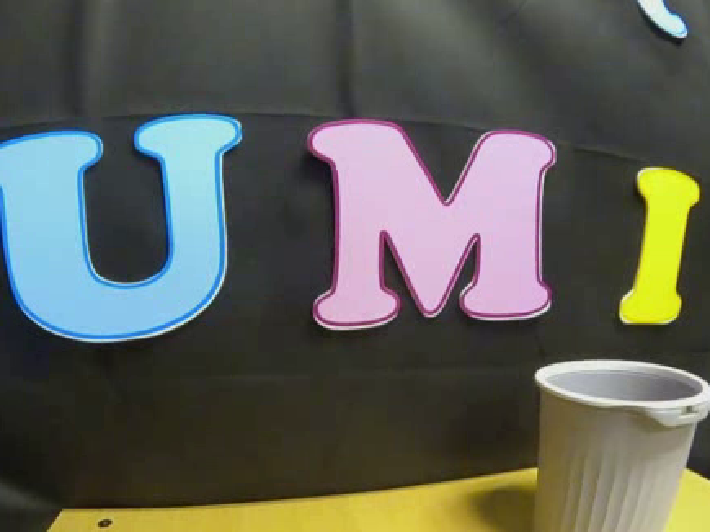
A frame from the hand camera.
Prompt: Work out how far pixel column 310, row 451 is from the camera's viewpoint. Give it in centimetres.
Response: 73.2 centimetres

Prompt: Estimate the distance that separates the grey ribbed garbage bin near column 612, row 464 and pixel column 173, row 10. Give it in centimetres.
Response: 85.6 centimetres

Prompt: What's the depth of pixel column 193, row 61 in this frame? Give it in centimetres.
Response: 64.6 centimetres

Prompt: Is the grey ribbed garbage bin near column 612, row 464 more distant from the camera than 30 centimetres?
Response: yep

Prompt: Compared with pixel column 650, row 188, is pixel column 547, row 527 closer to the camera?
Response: yep

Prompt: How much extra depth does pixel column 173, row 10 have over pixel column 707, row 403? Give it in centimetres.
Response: 16.1 centimetres

